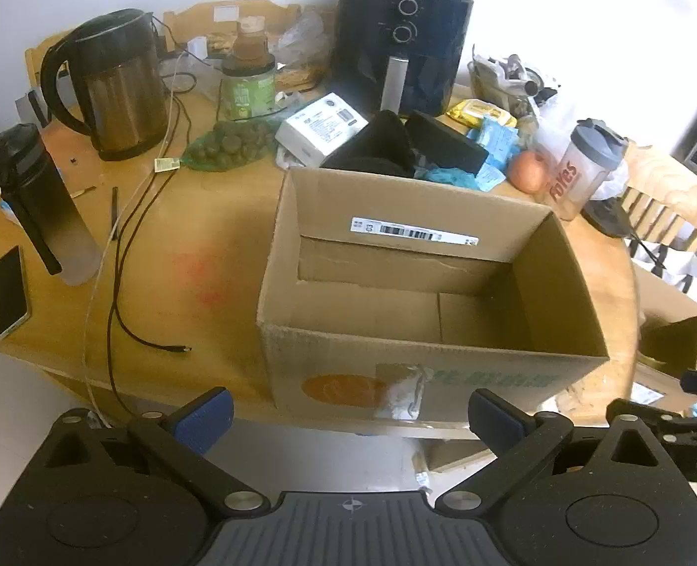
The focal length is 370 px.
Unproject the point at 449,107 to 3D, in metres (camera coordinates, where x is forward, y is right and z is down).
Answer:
(0.724, 0.219, -0.388)

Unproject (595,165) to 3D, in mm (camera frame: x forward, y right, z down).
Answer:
(432, 359, -179)

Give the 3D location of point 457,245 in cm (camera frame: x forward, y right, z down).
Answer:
(34.7, 10.6, -3.8)

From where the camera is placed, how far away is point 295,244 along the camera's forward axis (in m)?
0.327

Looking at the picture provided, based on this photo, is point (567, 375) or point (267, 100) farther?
point (267, 100)

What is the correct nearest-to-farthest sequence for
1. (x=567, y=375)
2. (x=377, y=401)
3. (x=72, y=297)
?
(x=567, y=375)
(x=377, y=401)
(x=72, y=297)

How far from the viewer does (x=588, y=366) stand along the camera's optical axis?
0.221 metres

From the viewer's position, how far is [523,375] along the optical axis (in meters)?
0.234

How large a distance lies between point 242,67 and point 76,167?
13.75 inches

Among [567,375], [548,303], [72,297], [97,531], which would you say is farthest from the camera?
[72,297]

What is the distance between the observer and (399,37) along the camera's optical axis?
0.506m

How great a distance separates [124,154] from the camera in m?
0.521

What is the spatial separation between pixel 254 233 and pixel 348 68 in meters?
0.368

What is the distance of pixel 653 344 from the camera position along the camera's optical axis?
587mm

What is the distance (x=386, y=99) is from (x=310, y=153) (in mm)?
176

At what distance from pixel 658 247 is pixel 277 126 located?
91.1 cm

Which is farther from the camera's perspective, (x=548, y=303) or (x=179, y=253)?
(x=179, y=253)

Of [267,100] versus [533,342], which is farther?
[267,100]

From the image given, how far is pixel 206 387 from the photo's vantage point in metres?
0.342

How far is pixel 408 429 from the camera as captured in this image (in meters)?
0.341

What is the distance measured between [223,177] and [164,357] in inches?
11.26

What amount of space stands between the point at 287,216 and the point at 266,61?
0.404 m

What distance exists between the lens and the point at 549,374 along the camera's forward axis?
23.1cm
